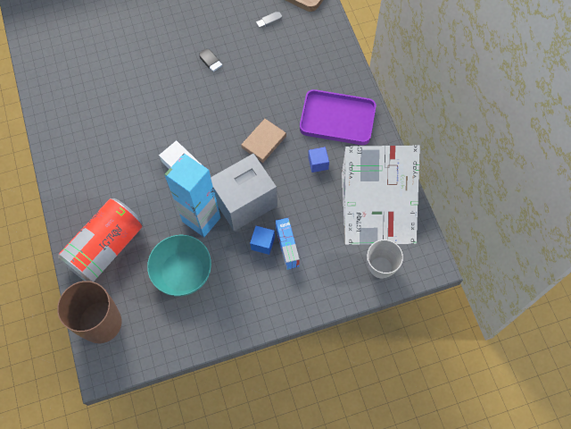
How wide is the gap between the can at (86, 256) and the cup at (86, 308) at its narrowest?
23 millimetres.
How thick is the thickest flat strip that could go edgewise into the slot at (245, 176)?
14 millimetres.
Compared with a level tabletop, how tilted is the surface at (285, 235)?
0 deg.
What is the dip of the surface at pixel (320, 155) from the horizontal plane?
0 deg.
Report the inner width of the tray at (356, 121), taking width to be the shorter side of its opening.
79 millimetres.
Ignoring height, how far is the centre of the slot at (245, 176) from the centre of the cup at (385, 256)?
242 millimetres.
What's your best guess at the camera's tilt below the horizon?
67 deg.
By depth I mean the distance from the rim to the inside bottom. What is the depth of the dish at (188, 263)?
33 millimetres.
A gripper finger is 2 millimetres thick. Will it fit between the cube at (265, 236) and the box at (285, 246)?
Yes.
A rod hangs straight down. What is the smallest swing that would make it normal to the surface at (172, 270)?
0 deg.
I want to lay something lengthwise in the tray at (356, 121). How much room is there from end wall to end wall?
115 millimetres.
